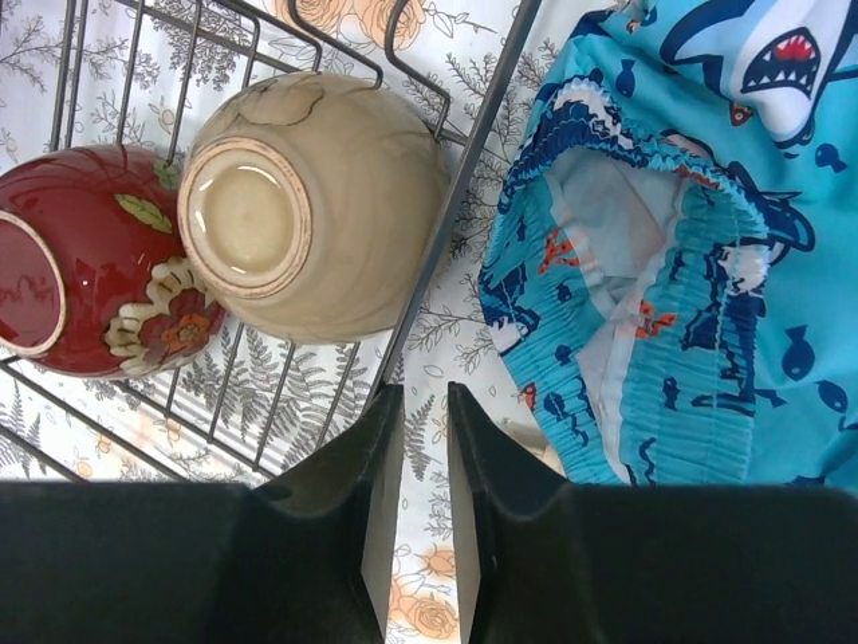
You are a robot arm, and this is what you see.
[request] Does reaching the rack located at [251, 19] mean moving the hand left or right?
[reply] left
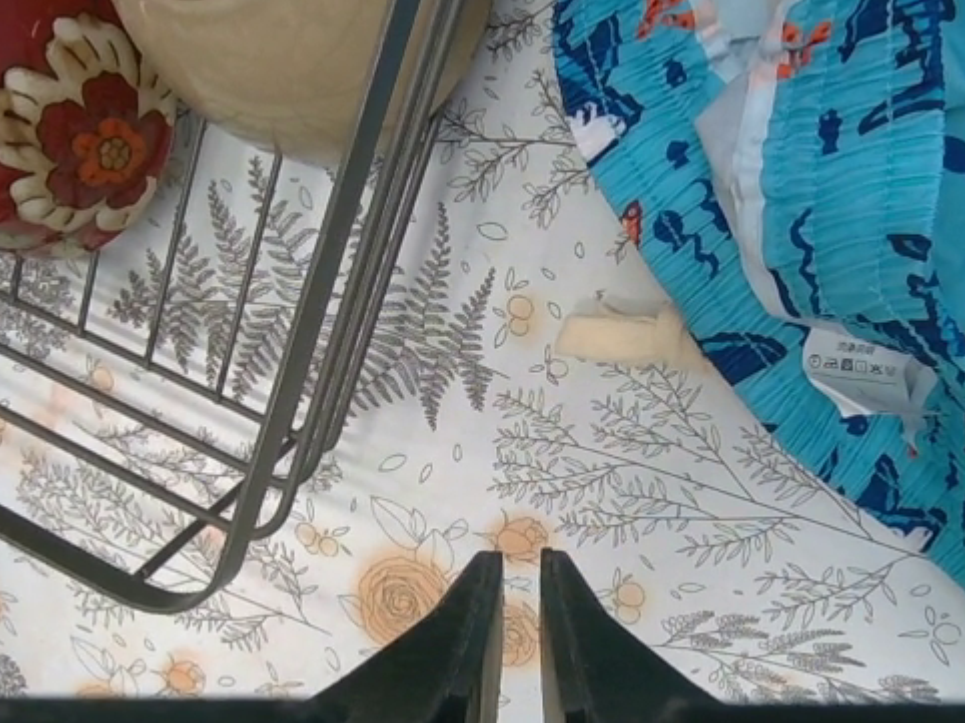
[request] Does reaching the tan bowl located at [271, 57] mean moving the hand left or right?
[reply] left
